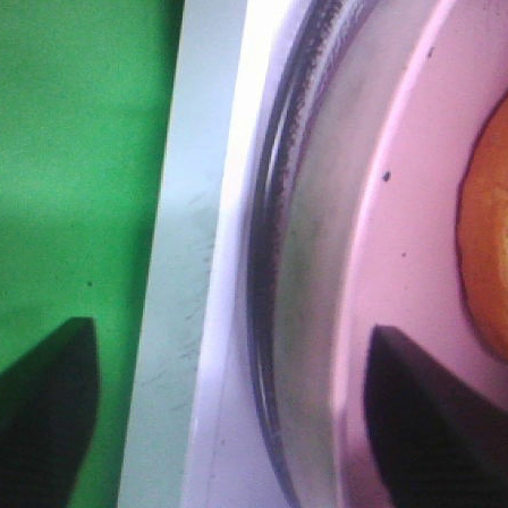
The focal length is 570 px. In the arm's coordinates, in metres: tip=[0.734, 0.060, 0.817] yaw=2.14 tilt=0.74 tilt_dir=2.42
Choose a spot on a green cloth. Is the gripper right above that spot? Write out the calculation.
Green cloth: at (11, 135)
Where the gripper would land: (240, 361)
Offset right in the picture ≈ -0.023 m
Offset up in the picture ≈ 0.046 m
Picture right, in the arm's axes = (cos(yaw), sin(yaw)) = (cos(2.14), sin(2.14)) = (-0.539, 0.842)
Picture up, in the arm's axes = (-sin(yaw), cos(yaw)) = (-0.842, -0.539)
Move = offset right × picture right + offset up × picture up = -0.023 × (-0.539, 0.842) + 0.046 × (-0.842, -0.539) = (-0.026, -0.044) m
Goal = tip + move = (0.734, 0.060) + (-0.026, -0.044) = (0.708, 0.016) m
Length of the move = √((-0.026)² + (-0.044)²) = 0.051 m
Lined up (within 0.02 m)? 0.051 ≥ 0.02, so no
